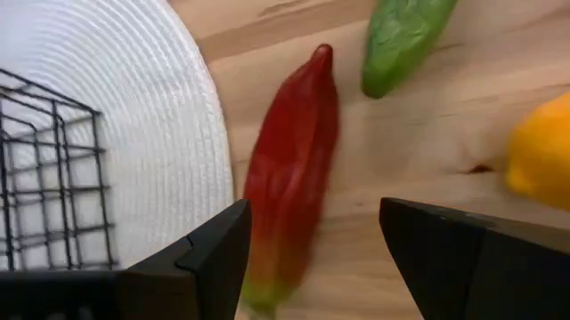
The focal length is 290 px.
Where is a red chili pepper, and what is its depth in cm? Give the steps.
Location: (289, 178)
Edge pixels: (247, 173), (325, 189)
Size in pixels = √((325 − 247)² + (189 − 173)²) = 80 px
True size ≈ 4.3 cm
Distance from the camera = focal length × true size / size in pixels = 290 × 4.3 / 80 = 15.6 cm
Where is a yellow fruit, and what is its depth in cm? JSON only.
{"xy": [543, 152], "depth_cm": 10.5}
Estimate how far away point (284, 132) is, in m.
0.146
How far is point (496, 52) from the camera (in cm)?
14.1
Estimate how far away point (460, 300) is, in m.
0.064
